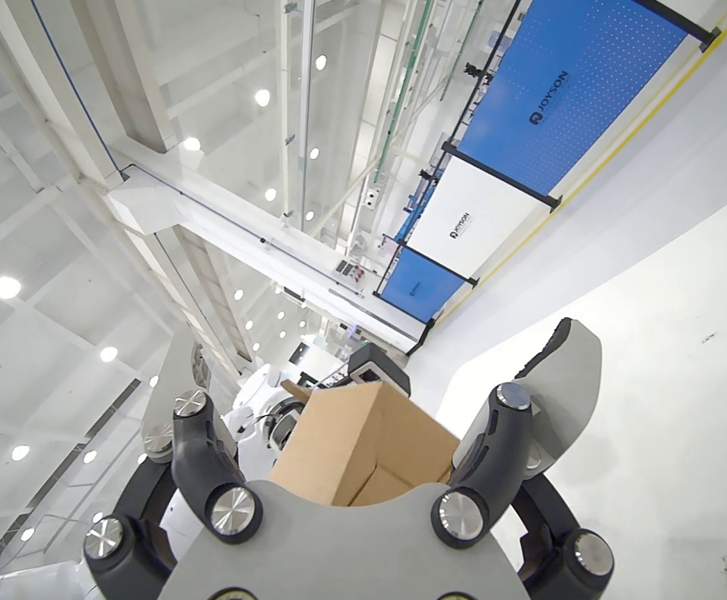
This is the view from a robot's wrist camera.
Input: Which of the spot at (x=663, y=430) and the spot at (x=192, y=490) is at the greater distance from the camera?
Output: the spot at (x=663, y=430)
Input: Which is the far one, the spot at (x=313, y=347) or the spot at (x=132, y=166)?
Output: the spot at (x=313, y=347)
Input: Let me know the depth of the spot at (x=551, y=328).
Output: 47 centimetres
